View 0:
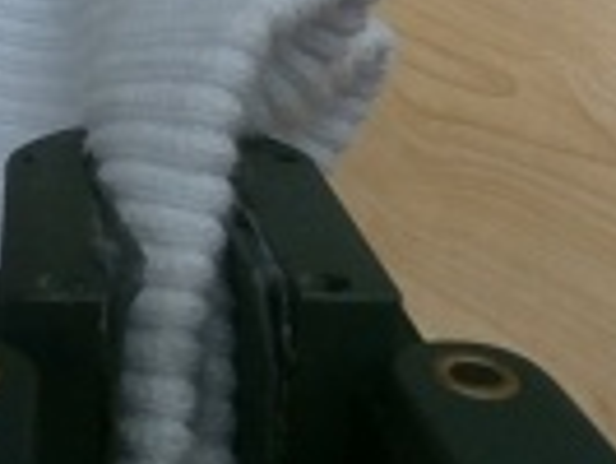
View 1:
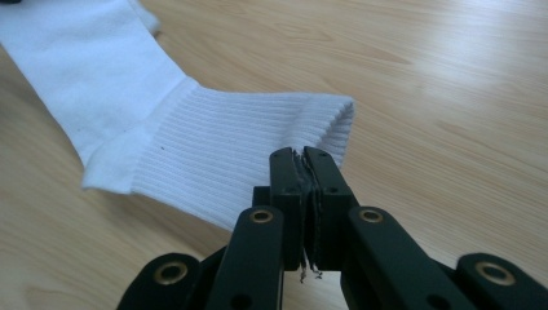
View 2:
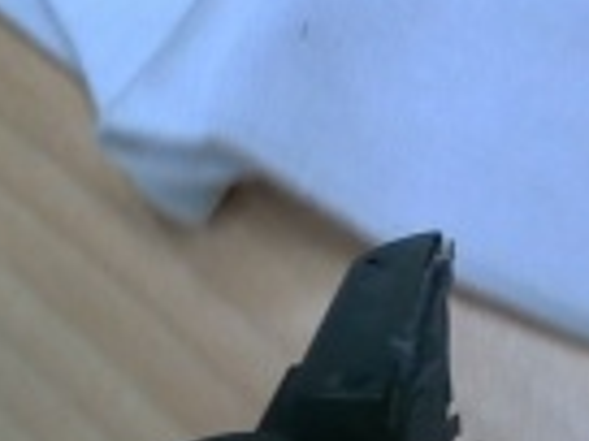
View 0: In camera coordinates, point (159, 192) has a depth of 9 centimeters.
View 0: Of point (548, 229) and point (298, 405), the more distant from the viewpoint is point (548, 229).
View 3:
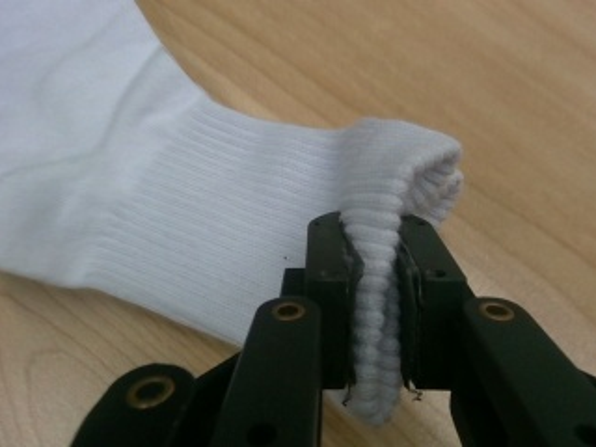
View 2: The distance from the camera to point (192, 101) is 18 centimeters.
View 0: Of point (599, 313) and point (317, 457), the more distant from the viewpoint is point (599, 313).
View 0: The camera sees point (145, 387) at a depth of 9 centimeters.
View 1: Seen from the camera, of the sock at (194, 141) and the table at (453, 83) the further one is the table.
